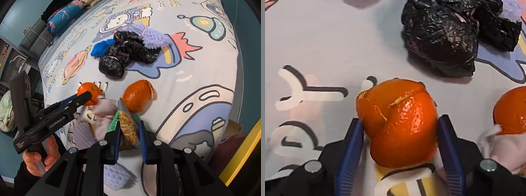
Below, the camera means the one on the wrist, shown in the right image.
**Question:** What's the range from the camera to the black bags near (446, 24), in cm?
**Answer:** Roughly 16.6 centimetres

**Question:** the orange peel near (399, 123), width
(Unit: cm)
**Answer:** Roughly 4.0 centimetres

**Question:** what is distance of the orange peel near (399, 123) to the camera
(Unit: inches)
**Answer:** Roughly 4.2 inches

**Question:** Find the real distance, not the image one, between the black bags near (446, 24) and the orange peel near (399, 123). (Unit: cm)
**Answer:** Roughly 9.1 centimetres

